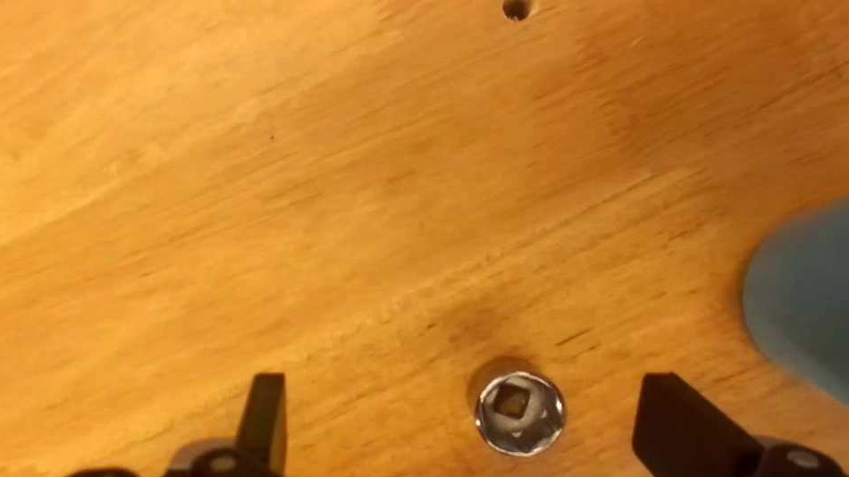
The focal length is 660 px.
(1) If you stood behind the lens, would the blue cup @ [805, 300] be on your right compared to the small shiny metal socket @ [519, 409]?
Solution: yes
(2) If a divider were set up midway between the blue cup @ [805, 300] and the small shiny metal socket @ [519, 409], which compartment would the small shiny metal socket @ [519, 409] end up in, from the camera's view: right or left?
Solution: left
